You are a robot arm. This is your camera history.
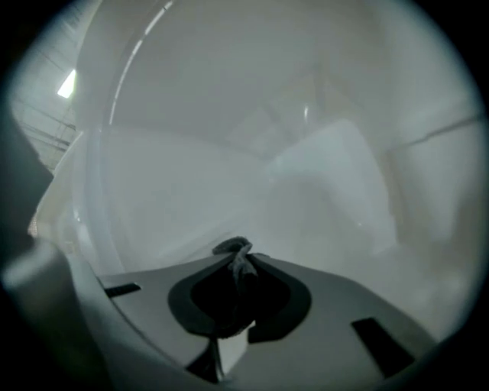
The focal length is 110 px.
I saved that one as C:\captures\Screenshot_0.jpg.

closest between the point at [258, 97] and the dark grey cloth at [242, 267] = the dark grey cloth at [242, 267]
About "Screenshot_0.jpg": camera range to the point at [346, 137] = 10.0 cm
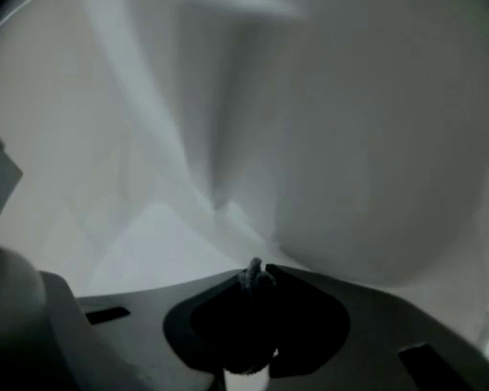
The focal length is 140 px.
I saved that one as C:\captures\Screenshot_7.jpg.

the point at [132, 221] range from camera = 11.9 cm
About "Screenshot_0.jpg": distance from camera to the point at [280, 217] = 15.4 cm
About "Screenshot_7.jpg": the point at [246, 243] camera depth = 13.7 cm
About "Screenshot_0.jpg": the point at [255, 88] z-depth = 12.5 cm
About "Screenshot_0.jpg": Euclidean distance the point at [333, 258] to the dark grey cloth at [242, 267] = 12.9 cm
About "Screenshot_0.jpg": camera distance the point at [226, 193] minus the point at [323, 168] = 6.2 cm
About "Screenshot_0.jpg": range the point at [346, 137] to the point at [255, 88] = 13.3 cm
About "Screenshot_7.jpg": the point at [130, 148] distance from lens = 12.7 cm
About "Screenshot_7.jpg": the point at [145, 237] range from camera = 12.0 cm
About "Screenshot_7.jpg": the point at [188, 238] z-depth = 12.8 cm
